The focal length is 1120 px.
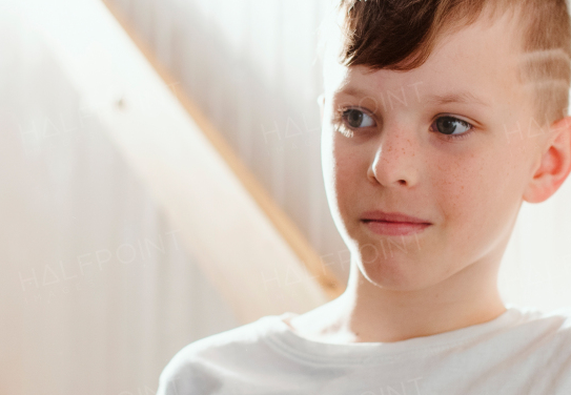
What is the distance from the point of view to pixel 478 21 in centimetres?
79

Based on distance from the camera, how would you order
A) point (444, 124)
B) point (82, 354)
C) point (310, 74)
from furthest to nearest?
point (82, 354)
point (310, 74)
point (444, 124)

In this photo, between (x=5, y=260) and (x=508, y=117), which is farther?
(x=5, y=260)

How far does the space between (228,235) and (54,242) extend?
531mm

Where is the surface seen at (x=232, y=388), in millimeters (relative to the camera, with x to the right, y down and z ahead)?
(-41, 150, 879)

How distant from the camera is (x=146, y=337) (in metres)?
1.33

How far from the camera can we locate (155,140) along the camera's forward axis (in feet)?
4.28

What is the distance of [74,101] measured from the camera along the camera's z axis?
5.10 feet

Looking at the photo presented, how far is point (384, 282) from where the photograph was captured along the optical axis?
0.81 m

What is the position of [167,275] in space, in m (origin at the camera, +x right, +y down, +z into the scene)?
(-0.14, 0.09, 1.28)

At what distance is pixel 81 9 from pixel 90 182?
9.2 inches

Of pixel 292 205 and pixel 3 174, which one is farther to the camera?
pixel 3 174

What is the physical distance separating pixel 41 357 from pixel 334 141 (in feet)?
3.05

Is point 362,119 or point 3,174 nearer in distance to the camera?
point 362,119

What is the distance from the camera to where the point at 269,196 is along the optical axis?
4.22 ft

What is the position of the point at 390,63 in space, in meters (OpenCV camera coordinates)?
(0.07, -0.09, 0.79)

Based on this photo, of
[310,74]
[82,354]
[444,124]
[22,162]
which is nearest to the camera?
[444,124]

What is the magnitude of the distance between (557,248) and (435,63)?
0.71 ft

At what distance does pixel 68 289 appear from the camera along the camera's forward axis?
156cm

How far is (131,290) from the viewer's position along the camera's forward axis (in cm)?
137

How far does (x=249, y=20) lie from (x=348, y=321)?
1.95ft

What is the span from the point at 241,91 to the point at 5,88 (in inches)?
24.7

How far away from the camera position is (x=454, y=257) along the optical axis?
2.63ft
